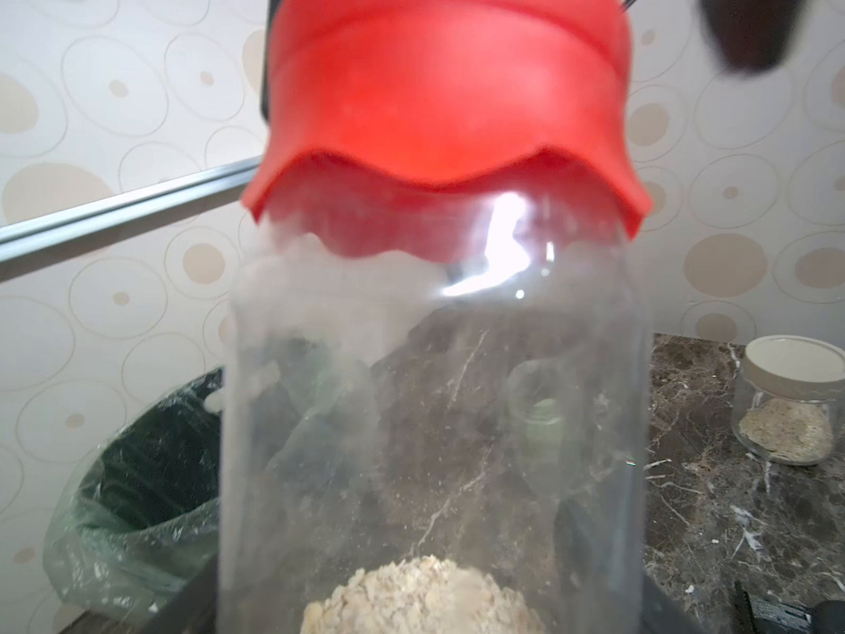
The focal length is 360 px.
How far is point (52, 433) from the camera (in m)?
0.451
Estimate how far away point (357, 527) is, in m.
0.070
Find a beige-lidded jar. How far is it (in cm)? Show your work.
Pixel: (791, 400)
Endpoints: (775, 461), (807, 337)
Size in the image = sqrt((807 - 775)**2 + (461 - 337)**2) = 128 px
Physical size ~ 13.2 cm
Depth = focal length * physical size / size in the image = 360 * 13.2 / 128 = 37.1 cm
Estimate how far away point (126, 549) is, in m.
0.207
